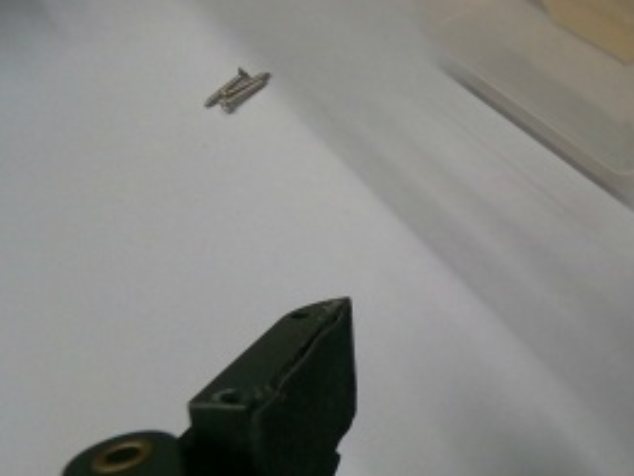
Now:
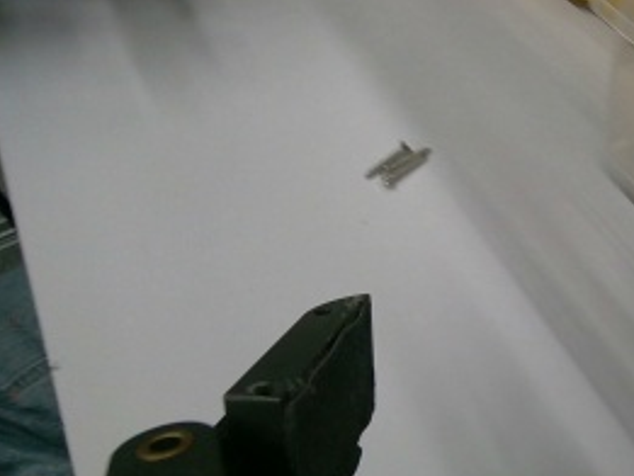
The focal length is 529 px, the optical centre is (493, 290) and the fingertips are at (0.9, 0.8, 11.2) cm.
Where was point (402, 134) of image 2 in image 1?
[241, 63]
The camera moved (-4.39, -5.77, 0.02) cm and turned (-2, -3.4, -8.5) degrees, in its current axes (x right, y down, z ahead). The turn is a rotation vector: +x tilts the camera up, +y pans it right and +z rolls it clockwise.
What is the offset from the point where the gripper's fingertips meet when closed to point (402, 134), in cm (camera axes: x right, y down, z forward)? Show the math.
In image 1: (241, 63)
Lens distortion: small
Corrected for the turn = (241, 63) rotated by (2, 3.4, 8.5) degrees = (312, 14)
Shift in y = 14 - 134 = -120 px
Pixels from centre = 14 - 290 = -276 px
Depth = (focal length * move down - pixels from centre * move ahead) / shift = (529 * (-5.77) - (-276) * 0.02) / (-120) = (-3052.33 - (-5.52)) / (-120) = -3046.81 / (-120) = 25.4 cm
Right of the camera = (x - centre x) * depth / focal length = (402 - 493) * 25.4 / 529 = -4.4 cm
Down from the camera = (y - centre y) * depth / focal length = (134 - 290) * 25.4 / 529 = -7.5 cm
From the fingertips = (right, down, depth) - fingertips = (-4.4, -7.5, 25.4) - (0.9, 0.8, 11.2) = (-5.3, -8.3, 14.2) cm
If I closed now, would that point be between the fingertips? no
